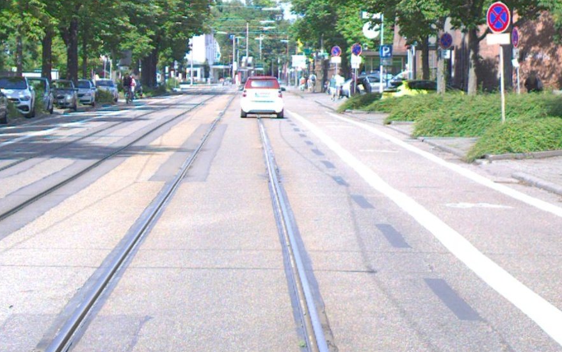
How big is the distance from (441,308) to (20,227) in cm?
807

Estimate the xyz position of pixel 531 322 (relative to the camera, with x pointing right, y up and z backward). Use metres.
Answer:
(1.57, -0.91, -13.85)

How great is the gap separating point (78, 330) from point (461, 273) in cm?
514

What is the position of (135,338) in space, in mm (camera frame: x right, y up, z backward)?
(-844, -934, -12739)

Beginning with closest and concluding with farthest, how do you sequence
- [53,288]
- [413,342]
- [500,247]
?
1. [413,342]
2. [53,288]
3. [500,247]

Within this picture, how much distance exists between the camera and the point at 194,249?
19256mm

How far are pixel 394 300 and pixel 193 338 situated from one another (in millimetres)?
2860

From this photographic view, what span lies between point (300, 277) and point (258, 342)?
418 centimetres

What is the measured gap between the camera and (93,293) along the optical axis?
1526cm

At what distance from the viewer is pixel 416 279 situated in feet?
55.2

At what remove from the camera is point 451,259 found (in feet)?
61.6

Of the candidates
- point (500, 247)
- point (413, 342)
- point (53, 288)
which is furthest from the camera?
point (500, 247)

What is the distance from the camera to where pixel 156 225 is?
876 inches

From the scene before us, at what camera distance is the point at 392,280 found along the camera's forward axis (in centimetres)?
1664

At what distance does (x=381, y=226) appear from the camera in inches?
886

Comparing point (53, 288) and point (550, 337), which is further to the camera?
point (53, 288)

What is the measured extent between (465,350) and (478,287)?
13.2 ft

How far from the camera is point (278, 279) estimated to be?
53.8ft

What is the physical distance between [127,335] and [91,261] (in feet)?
16.5

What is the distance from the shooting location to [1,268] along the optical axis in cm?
1724

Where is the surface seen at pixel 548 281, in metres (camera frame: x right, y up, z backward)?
(2.03, -0.80, -16.79)
